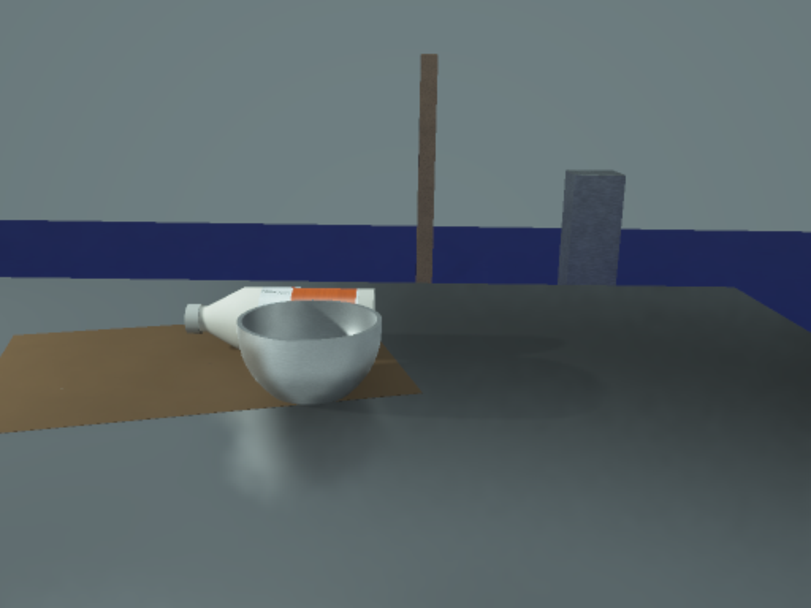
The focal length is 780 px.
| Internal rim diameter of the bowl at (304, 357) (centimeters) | 12 |
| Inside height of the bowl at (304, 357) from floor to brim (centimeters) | 6 |
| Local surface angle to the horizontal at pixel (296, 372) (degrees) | 75 |
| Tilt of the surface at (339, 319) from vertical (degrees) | 6 |
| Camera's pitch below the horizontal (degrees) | 16 |
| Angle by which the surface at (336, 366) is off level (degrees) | 78 |
